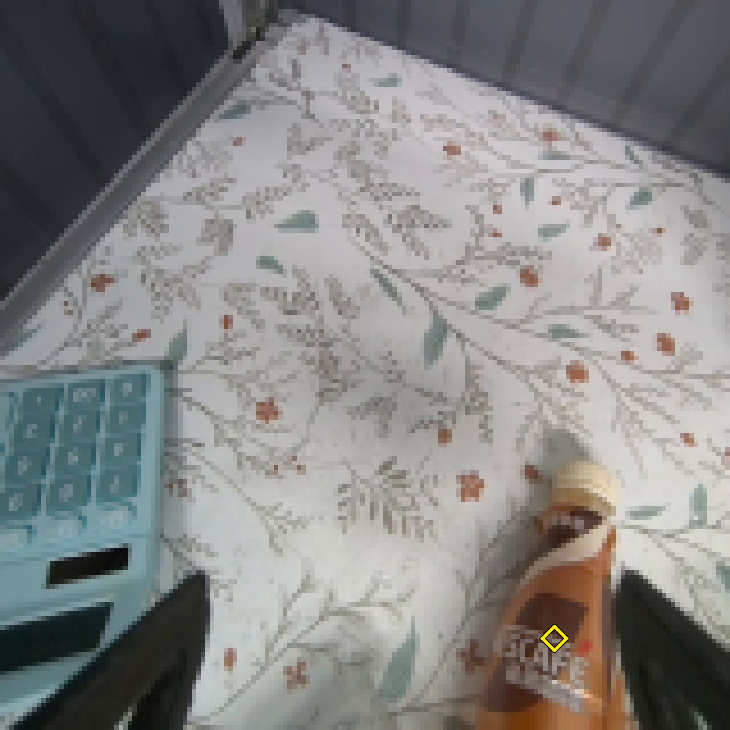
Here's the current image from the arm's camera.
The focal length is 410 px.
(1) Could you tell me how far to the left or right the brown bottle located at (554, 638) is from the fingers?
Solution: 63 millimeters to the right
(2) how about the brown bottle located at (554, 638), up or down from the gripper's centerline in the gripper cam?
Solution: down
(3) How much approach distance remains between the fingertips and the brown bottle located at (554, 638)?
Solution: 46 millimeters
